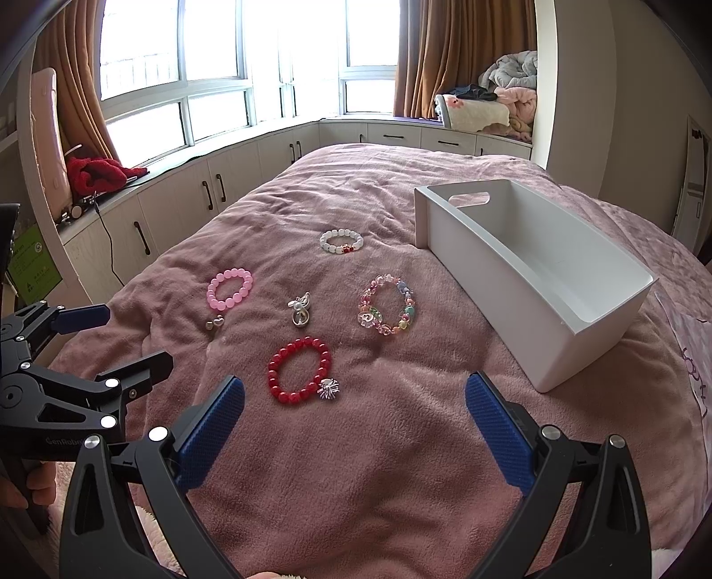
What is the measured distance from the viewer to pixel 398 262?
1.183 ft

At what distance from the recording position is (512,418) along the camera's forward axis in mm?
72

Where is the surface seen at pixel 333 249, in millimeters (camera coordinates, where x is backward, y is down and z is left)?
(-395, -68, 32)

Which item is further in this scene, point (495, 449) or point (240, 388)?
point (240, 388)

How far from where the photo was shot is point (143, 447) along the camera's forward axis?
0.05m

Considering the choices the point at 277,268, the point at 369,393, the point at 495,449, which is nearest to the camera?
the point at 495,449

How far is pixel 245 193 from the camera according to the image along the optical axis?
3.868ft

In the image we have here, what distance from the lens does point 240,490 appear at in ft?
0.53

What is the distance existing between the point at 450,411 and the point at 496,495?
8.6cm

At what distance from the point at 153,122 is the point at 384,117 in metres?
1.55

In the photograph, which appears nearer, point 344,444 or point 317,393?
point 344,444

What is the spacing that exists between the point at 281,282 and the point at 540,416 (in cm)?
32.6

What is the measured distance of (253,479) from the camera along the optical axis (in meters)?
0.17

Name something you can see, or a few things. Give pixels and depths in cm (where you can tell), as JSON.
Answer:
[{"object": "spiky silver charm", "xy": [329, 389], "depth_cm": 23.3}, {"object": "pink bracelet", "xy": [229, 290]}, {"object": "small pearl charm", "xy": [216, 322], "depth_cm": 29.7}, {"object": "white bin", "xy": [534, 285], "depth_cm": 17.9}, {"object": "multicolored bracelet", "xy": [387, 305]}, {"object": "pink blanket", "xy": [356, 480], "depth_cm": 16.7}]

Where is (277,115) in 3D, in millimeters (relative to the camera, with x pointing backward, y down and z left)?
(-2097, -1710, 743)

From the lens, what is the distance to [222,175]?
995 mm

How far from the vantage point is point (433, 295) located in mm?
314

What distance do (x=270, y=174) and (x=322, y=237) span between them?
1137 mm
